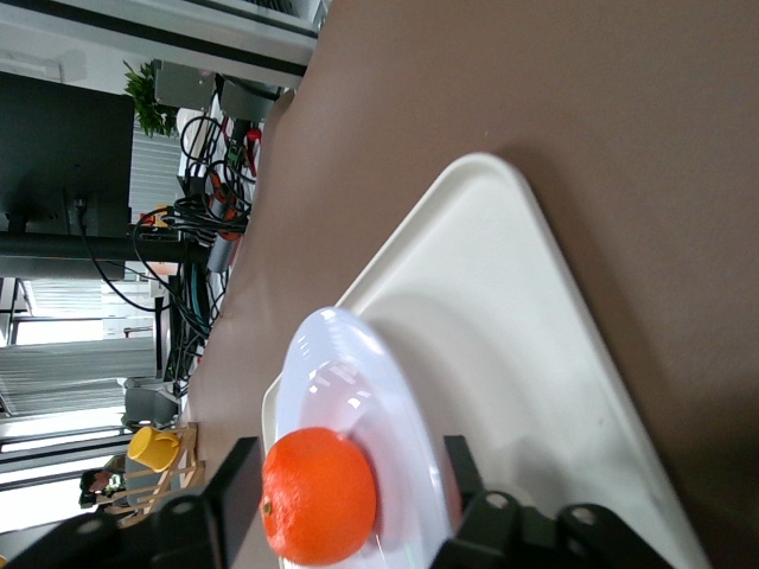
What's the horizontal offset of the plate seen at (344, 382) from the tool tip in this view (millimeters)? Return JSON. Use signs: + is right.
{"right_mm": -11}
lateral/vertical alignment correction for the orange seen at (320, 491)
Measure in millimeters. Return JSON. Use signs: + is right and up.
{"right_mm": -19, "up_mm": -50}
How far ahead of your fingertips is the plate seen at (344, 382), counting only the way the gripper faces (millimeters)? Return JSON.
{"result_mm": 111}
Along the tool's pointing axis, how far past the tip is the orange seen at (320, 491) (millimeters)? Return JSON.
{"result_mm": 60}
